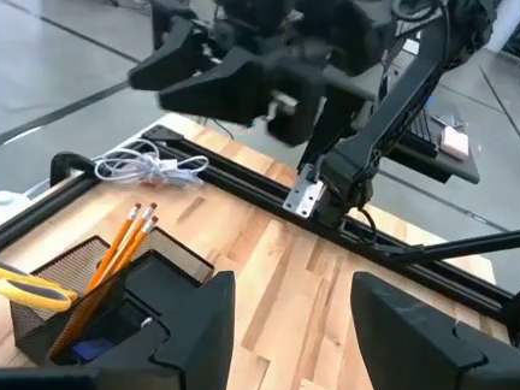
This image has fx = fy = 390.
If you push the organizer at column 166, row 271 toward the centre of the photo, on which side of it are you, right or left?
left
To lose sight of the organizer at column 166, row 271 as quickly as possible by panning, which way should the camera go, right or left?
right
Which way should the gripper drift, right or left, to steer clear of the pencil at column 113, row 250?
right
